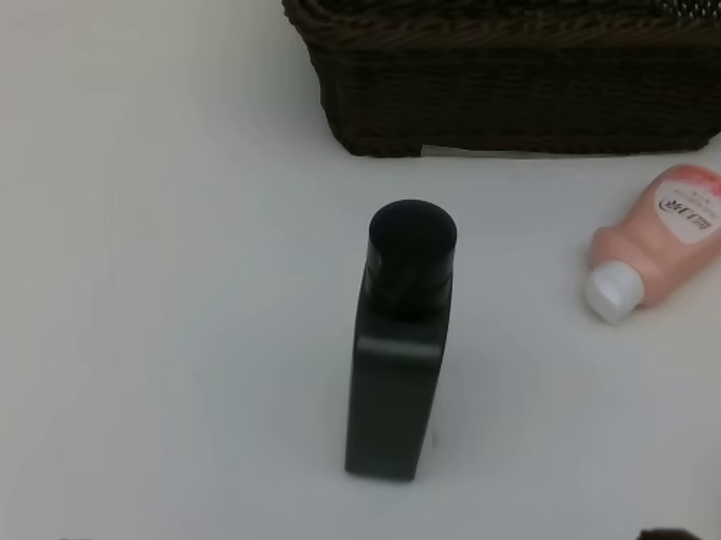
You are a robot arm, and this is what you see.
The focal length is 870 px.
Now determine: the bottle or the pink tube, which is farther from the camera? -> the pink tube
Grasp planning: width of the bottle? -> 0.033 meters
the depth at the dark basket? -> 0.477 meters
